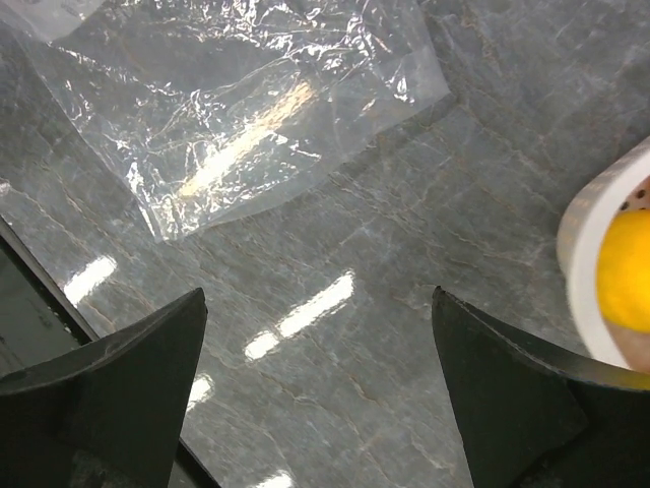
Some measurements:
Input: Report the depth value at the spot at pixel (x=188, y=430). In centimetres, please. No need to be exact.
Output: around 35 cm
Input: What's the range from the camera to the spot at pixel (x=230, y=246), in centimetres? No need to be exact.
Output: around 31 cm
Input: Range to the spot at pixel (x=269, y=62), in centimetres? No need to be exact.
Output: around 28 cm
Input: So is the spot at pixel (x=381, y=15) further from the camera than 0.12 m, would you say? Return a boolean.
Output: true
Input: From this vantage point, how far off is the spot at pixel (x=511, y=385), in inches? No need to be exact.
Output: around 3 in
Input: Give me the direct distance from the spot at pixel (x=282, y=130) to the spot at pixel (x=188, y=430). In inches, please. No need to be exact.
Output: around 11 in
